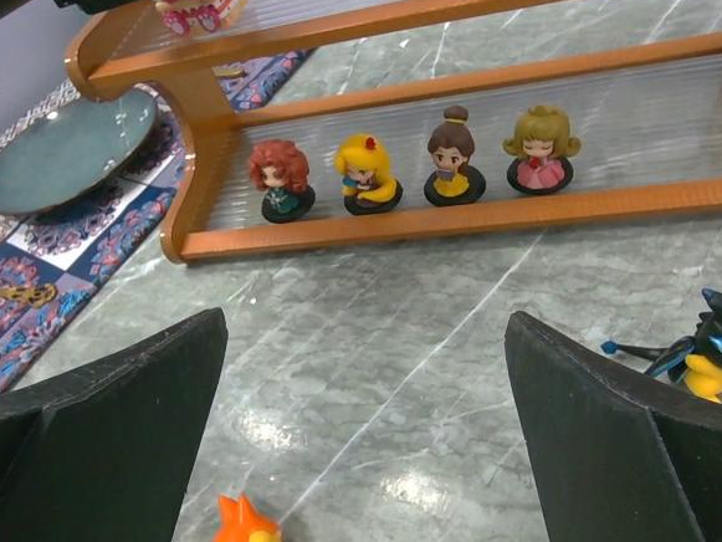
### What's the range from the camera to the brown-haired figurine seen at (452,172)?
About 34.2 cm

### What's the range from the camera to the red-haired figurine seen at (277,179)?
About 37.1 cm

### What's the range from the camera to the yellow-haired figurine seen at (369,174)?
About 35.0 cm

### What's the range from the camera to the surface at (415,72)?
About 51.1 cm

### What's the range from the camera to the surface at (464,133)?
About 32.7 cm

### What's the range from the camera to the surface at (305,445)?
About 30.4 cm

